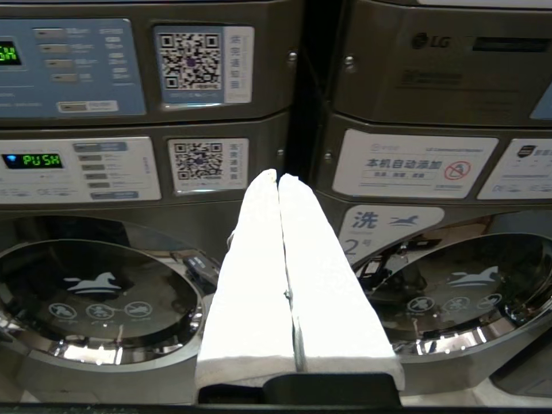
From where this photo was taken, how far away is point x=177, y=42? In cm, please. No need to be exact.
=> 38
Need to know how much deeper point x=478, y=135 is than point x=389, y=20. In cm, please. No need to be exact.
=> 10
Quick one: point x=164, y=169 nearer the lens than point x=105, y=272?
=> Yes.
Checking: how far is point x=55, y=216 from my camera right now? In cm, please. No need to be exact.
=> 54
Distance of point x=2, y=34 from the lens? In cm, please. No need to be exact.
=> 34
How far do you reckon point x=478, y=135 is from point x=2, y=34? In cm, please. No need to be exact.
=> 54
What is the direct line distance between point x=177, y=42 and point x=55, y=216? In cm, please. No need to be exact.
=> 34
